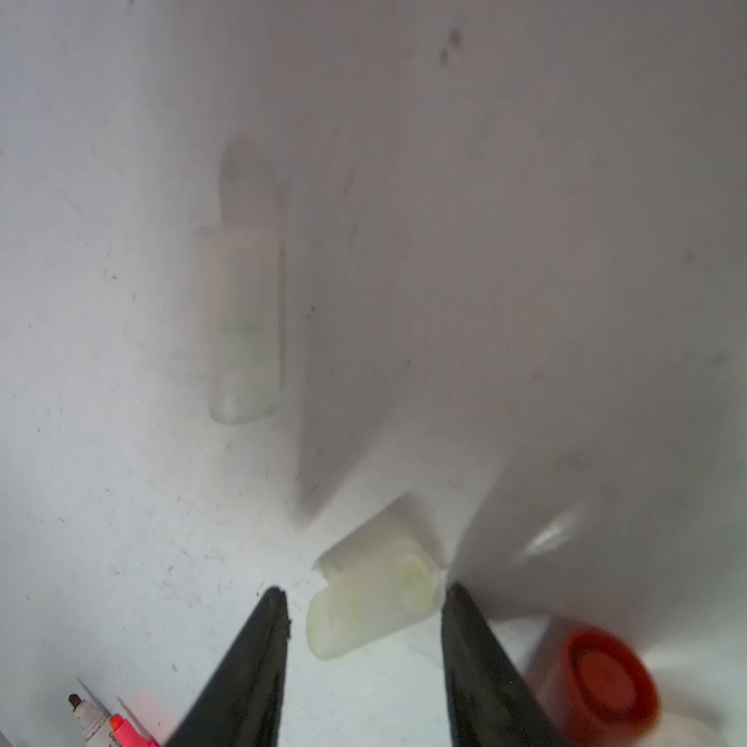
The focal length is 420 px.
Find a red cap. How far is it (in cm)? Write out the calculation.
Position in the image: (613, 704)
Endpoints: (563, 688), (652, 683)
Span in pixels = √((652 - 563)² + (688 - 683)²) = 89 px
Actual span ≈ 1.6 cm
Distance = focal length × actual span / span in pixels = 420 × 1.6 / 89 = 7.6 cm
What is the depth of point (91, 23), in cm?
8.3
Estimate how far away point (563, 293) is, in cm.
6.3
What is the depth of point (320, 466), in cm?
10.0
